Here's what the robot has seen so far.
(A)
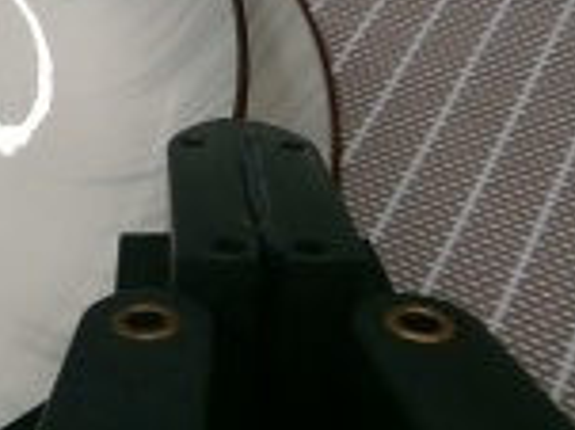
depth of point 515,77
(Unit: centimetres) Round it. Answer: roughly 18 cm
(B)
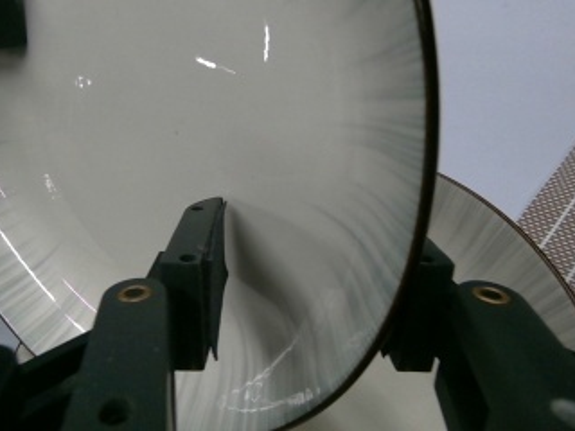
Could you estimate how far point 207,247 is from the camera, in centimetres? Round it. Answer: roughly 8 cm
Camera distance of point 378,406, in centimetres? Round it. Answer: roughly 13 cm
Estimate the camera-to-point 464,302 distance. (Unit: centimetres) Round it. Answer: roughly 7 cm
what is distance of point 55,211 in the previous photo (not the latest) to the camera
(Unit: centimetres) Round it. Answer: roughly 16 cm
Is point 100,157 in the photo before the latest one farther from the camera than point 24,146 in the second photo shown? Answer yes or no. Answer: yes
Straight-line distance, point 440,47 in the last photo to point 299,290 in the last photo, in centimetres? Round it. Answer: roughly 25 cm
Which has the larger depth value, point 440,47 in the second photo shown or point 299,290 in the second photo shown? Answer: point 440,47 in the second photo shown
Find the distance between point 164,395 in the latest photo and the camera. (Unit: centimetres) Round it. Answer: roughly 5 cm
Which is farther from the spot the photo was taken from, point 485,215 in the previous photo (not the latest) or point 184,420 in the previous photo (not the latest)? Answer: point 485,215 in the previous photo (not the latest)
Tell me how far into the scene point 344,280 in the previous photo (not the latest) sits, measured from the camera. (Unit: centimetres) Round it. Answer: roughly 8 cm
